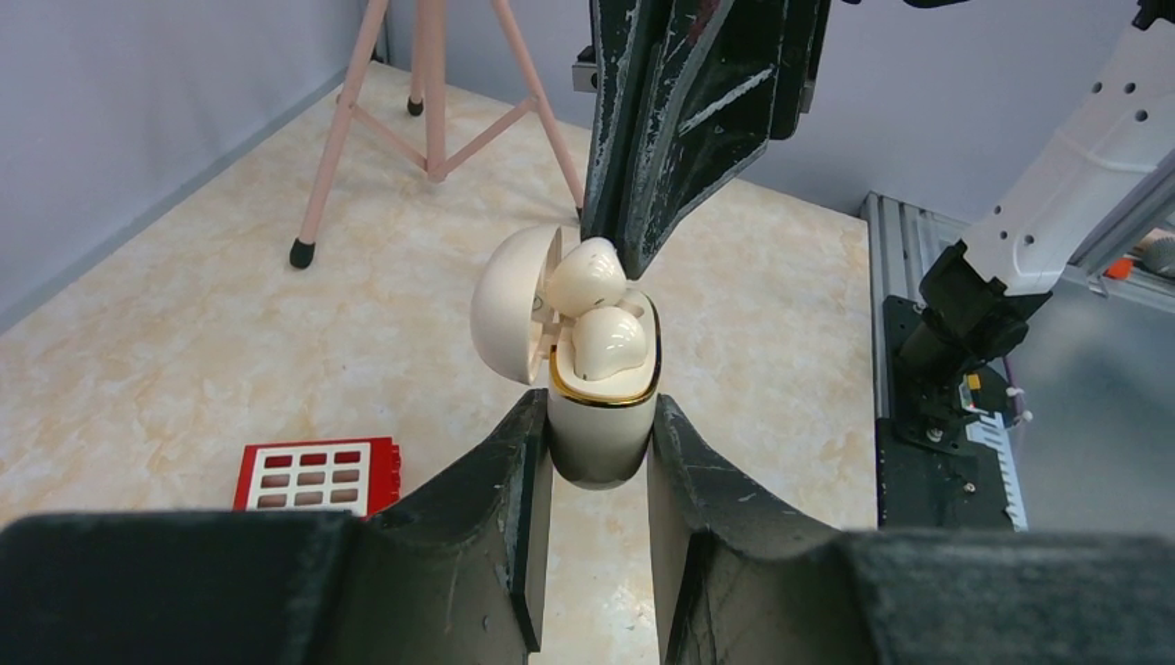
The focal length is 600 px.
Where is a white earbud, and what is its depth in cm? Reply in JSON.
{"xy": [585, 284], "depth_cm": 12.2}
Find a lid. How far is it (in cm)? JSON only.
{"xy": [511, 317], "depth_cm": 11.3}
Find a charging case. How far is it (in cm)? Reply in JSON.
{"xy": [602, 409], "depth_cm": 11.2}
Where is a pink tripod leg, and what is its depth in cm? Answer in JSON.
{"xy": [340, 110], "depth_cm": 50.1}
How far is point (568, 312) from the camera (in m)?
0.12
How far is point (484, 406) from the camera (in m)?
0.50
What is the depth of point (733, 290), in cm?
64.6
